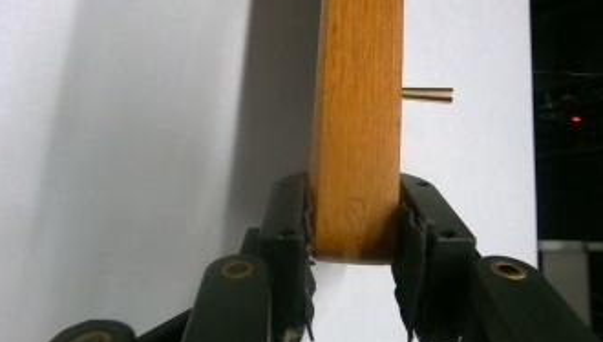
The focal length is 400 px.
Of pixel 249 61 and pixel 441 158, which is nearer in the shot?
pixel 249 61

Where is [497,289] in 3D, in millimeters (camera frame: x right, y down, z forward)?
(32, 19, 63)

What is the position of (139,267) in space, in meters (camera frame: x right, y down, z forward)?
(-0.058, 0.035, 0.142)

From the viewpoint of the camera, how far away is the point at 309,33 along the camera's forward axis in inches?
8.47

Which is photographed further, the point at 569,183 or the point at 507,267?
the point at 569,183

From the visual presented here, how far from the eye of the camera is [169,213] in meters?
0.152

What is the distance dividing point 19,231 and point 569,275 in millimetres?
1821

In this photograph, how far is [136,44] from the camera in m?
0.151

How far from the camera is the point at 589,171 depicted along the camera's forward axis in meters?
1.538

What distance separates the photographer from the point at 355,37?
99mm

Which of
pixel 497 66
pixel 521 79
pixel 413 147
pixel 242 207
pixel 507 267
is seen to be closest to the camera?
pixel 507 267

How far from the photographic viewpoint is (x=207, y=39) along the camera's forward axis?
0.566 feet

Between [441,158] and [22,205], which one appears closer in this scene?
[22,205]

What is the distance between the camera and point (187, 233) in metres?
0.156

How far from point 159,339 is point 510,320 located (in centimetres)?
5.6

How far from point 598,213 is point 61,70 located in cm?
183.8

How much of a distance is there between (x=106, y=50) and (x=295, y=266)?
114 millimetres

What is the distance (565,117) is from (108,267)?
6.629 feet

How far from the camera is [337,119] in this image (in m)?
0.096

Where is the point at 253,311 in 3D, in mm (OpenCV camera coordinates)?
(-7, 21, 60)

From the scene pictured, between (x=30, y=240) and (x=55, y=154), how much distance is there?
28 millimetres

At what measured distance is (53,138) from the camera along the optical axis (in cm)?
12.9

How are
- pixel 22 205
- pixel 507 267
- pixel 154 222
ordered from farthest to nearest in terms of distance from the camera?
pixel 154 222, pixel 22 205, pixel 507 267
